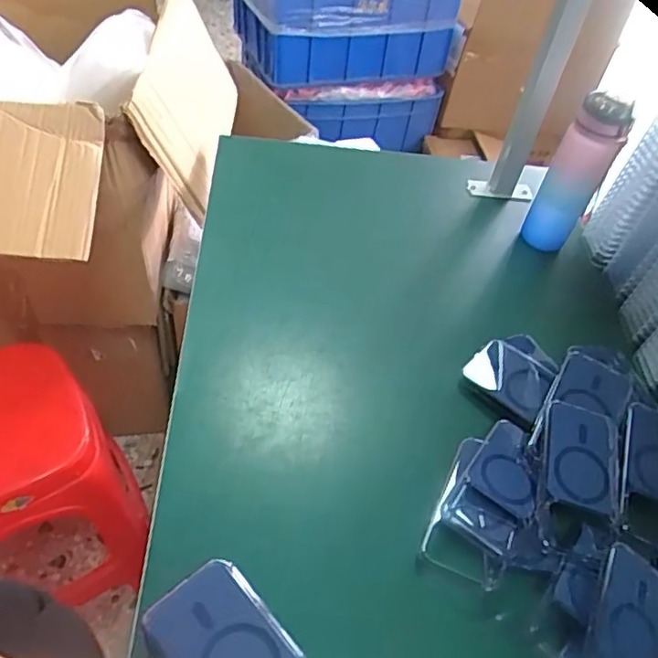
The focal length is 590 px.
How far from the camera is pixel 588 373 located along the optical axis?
64.6 centimetres

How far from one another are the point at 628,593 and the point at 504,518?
11.5 cm

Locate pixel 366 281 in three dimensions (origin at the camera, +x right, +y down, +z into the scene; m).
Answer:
(0.051, -0.064, 0.804)

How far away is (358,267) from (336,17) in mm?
1185

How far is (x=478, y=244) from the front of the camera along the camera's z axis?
2.935 ft

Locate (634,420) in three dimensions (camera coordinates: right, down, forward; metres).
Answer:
(0.322, 0.097, 0.625)

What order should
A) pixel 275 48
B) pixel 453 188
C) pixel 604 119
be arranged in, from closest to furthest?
pixel 604 119 < pixel 453 188 < pixel 275 48

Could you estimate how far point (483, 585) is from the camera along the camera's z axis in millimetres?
508

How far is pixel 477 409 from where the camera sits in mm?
647

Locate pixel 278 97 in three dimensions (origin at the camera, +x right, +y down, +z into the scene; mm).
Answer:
(-148, -678, 1738)

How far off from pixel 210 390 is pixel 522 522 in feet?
1.120

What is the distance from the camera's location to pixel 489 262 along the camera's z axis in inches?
34.31

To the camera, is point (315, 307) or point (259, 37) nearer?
point (315, 307)

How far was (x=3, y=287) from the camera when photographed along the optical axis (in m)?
0.972

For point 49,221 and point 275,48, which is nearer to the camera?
point 49,221

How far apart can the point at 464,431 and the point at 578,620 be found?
0.659 ft

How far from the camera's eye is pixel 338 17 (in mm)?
1693

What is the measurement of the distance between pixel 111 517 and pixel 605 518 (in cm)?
71.5

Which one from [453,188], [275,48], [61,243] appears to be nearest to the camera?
[61,243]

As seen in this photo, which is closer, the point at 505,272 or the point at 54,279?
the point at 505,272

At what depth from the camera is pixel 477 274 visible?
85.4 cm

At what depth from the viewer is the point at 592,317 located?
812mm

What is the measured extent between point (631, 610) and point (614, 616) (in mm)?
18
